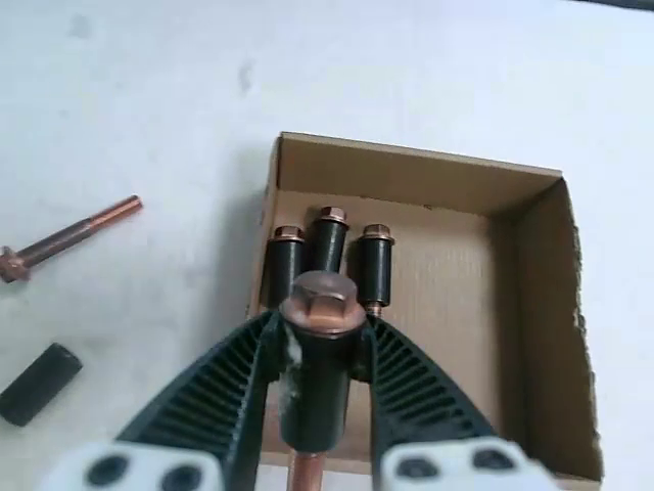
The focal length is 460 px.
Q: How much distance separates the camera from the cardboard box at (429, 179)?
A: about 25.1 cm
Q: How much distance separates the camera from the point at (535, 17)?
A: about 35.4 cm
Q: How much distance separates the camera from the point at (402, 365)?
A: about 10.4 cm
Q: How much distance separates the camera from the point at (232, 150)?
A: about 27.8 cm
